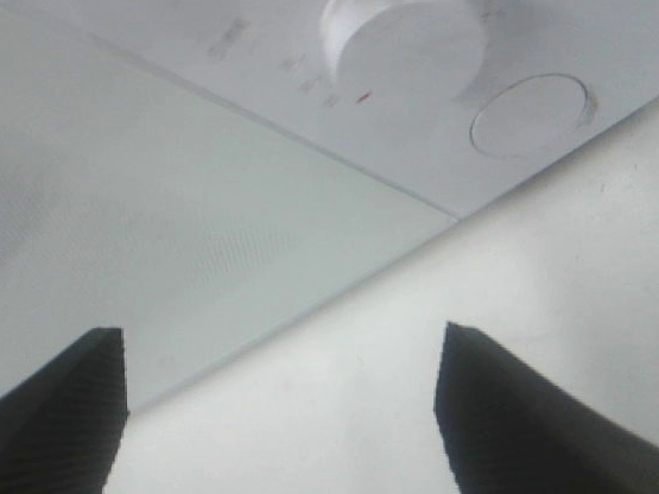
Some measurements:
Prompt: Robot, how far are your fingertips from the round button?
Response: approx. 116 mm

